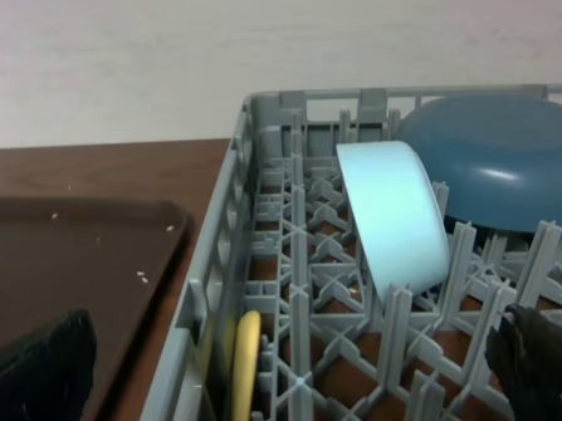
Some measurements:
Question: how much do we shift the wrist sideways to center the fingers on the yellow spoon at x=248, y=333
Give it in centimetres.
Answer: left 2.7 cm

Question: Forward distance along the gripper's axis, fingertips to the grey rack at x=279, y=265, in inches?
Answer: roughly 8.4 in

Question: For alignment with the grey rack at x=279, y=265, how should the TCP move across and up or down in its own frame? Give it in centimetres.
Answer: left 0.8 cm, down 12.6 cm

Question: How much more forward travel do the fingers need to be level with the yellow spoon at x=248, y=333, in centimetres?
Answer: roughly 13.2 cm

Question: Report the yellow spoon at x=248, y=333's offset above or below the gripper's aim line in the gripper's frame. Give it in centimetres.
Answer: down 12.3 cm

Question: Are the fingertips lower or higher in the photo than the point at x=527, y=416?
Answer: higher

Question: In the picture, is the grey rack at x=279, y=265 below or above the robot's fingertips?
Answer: above

